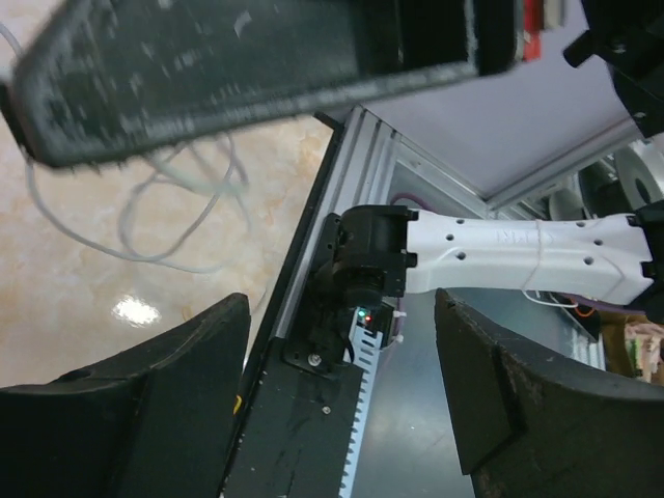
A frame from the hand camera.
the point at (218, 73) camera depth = 6.4 cm.
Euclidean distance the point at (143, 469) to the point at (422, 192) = 60.5 cm.
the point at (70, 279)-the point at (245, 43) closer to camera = The point at (245, 43).
